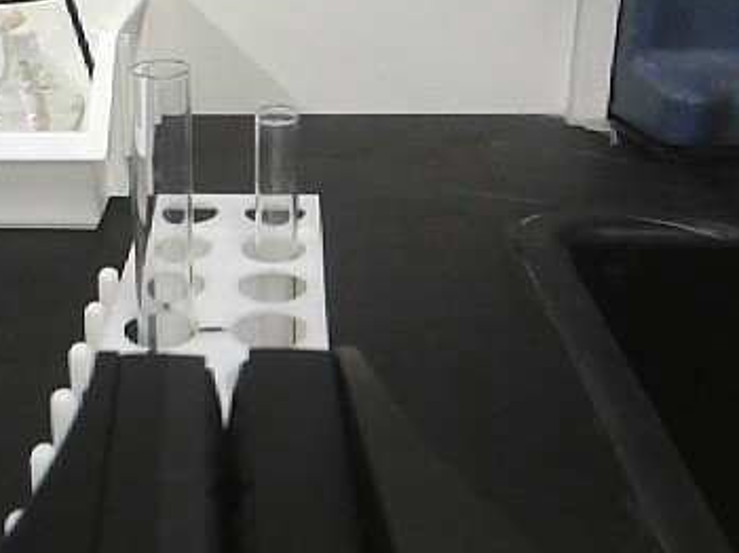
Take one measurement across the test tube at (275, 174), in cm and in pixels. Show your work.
Physical span ≈ 5.5 cm
Opposite edges: (275, 104), (275, 260)
Span in pixels = 260 - 104 = 156 px
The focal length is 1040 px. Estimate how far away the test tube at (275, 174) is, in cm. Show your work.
Depth = focal length · physical span / span in pixels = 1040 · 5.5 / 156 = 36.7 cm
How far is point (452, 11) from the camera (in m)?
0.78
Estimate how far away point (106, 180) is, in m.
0.63
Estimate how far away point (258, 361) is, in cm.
11.0
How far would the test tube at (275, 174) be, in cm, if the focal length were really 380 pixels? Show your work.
Depth = focal length · physical span / span in pixels = 380 · 5.5 / 156 = 13.4 cm
